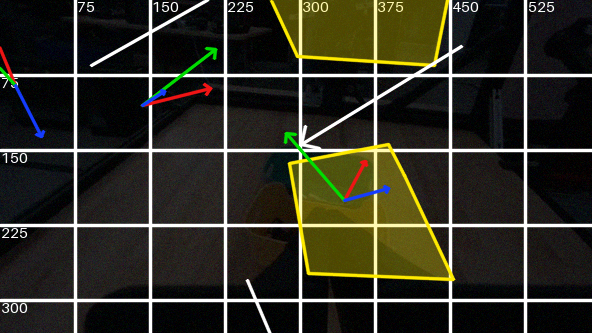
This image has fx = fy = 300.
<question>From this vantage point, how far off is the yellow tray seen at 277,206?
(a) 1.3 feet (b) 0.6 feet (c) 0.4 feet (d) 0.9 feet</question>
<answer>a</answer>
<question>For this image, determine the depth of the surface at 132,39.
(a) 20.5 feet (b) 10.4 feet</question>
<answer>b</answer>
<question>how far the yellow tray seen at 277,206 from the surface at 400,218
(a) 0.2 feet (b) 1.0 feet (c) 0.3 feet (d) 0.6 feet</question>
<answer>d</answer>
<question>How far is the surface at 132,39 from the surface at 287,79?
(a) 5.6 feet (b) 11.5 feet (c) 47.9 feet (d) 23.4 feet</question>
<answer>a</answer>
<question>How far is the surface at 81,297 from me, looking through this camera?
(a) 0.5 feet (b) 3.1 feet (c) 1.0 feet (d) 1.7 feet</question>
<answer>c</answer>
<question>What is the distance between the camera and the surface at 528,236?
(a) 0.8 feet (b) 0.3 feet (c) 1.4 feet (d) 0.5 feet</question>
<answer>c</answer>
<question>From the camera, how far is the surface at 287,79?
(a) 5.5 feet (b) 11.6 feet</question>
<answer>b</answer>
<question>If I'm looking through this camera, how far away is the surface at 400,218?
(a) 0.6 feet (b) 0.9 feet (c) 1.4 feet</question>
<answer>c</answer>
